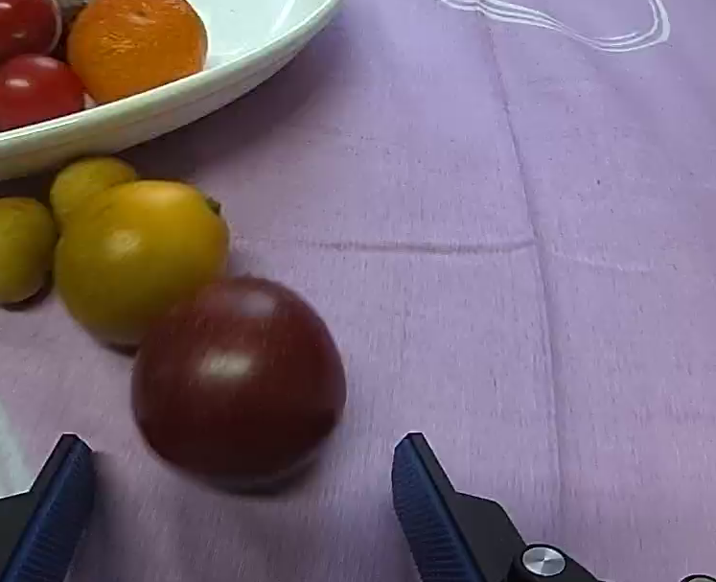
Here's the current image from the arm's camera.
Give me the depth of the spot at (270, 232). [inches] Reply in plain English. Close to 6.4 inches.
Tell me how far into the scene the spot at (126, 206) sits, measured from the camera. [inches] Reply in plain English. I'd estimate 4.7 inches.
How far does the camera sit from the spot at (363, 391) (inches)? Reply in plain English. Its depth is about 5.4 inches.
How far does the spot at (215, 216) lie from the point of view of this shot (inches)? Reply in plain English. 5.0 inches.
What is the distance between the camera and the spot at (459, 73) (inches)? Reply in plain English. Roughly 8.5 inches.
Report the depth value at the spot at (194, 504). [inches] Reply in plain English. Roughly 4.5 inches.
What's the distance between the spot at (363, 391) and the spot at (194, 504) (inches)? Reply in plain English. The distance is about 1.8 inches.
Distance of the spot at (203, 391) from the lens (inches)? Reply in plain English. Depth: 3.9 inches.
